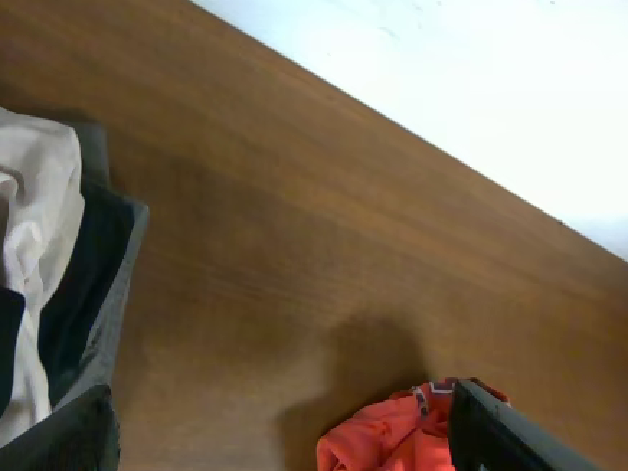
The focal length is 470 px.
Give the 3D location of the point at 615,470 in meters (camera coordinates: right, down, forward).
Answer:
(0.419, 0.327, 0.664)

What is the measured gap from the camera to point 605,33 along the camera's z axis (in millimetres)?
390

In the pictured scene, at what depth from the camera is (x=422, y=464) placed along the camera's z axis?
38.0 cm

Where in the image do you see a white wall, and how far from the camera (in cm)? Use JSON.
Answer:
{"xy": [474, 69], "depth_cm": 45.2}

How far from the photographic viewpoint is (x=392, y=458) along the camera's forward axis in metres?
0.386

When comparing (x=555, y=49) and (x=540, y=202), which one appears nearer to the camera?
(x=555, y=49)

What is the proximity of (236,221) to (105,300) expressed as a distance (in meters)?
0.145

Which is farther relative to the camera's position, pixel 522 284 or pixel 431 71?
pixel 522 284

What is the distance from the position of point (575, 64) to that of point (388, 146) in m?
0.190

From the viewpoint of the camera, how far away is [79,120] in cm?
35.0

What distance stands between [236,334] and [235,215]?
103 millimetres

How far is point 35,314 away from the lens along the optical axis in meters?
0.214

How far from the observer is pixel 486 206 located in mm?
613

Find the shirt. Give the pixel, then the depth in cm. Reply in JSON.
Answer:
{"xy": [379, 447], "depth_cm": 40.0}

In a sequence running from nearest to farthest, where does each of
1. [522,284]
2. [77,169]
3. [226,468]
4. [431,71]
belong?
1. [77,169]
2. [226,468]
3. [431,71]
4. [522,284]

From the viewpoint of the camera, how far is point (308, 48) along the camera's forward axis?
46.3 cm

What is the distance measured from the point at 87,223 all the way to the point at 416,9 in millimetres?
314

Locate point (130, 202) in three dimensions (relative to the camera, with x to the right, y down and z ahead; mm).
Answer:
(-128, -23, 320)

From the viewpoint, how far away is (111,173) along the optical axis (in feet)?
1.168
